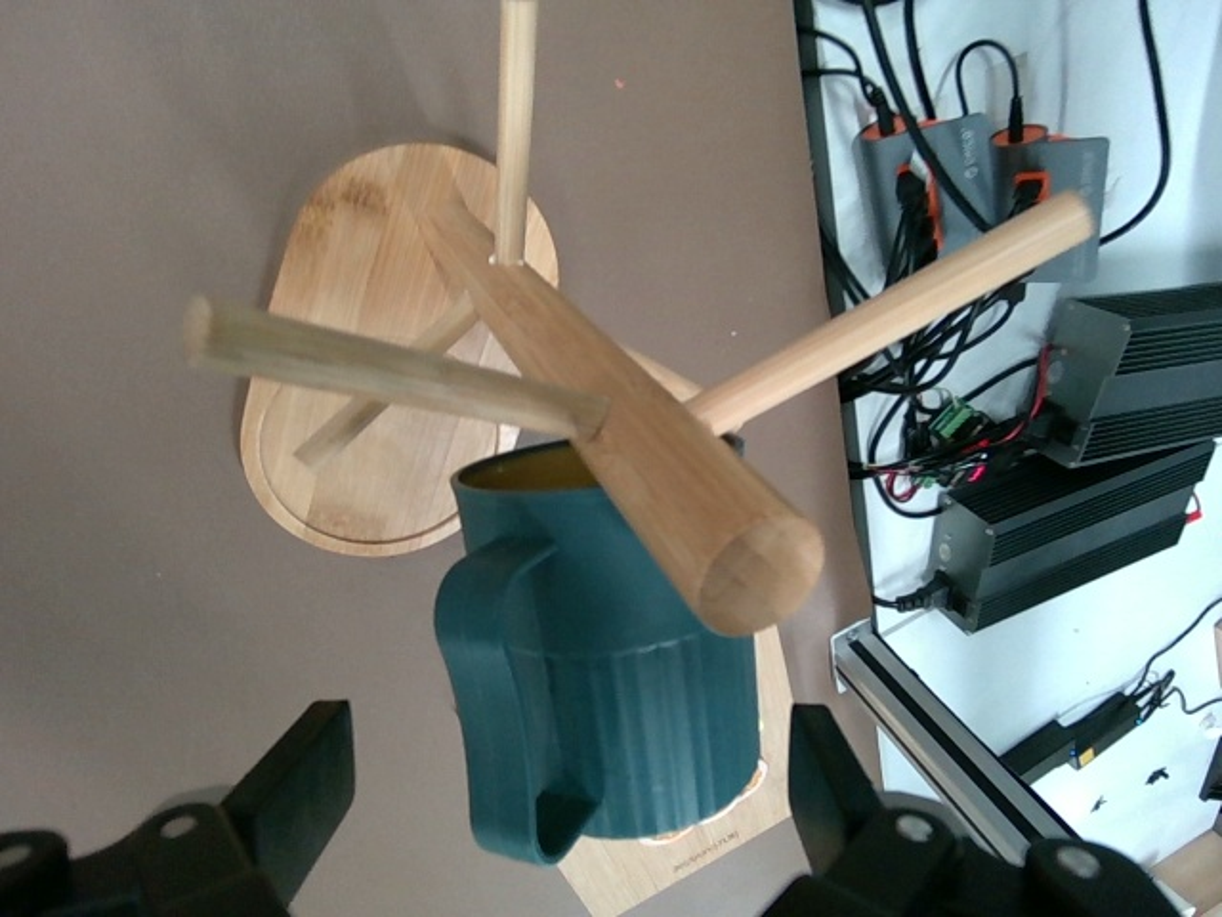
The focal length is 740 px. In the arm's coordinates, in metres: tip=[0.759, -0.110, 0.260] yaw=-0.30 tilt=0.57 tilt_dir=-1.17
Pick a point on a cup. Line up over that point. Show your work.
Cup: at (608, 715)
Spot straight below the gripper: (545, 691)
Offset right in the image ≈ 0.012 m
Offset up in the image ≈ -0.006 m
Image right, in the arm's axes = (cos(yaw), sin(yaw)) = (cos(-0.30), sin(-0.30)) = (0.955, -0.296)
Image up, in the arm's axes = (-sin(yaw), cos(yaw)) = (0.296, 0.955)
Move = offset right * image right + offset up * image up = 0.012 * (0.955, -0.296) + (-0.006) * (0.296, 0.955) = (0.010, -0.009) m
Goal = tip + move = (0.759, -0.110) + (0.010, -0.009) = (0.769, -0.119) m
Distance to move = sqrt(0.010^2 + (-0.009)^2) = 0.013 m
Already lined up (within 0.02 m)? 0.013 < 0.02, so yes
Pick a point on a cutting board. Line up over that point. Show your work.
Cutting board: at (358, 268)
Spot straight below the gripper: (545, 691)
Offset right in the image ≈ -0.011 m
Offset up in the image ≈ 0.050 m
Image right, in the arm's axes = (cos(yaw), sin(yaw)) = (cos(-0.30), sin(-0.30)) = (0.955, -0.296)
Image up, in the arm's axes = (-sin(yaw), cos(yaw)) = (0.296, 0.955)
Move = offset right * image right + offset up * image up = -0.011 * (0.955, -0.296) + 0.050 * (0.296, 0.955) = (0.004, 0.051) m
Goal = tip + move = (0.759, -0.110) + (0.004, 0.051) = (0.763, -0.059) m
Distance to move = sqrt(0.004^2 + 0.051^2) = 0.051 m
Already lined up (within 0.02 m)? 0.051 >= 0.02, so no
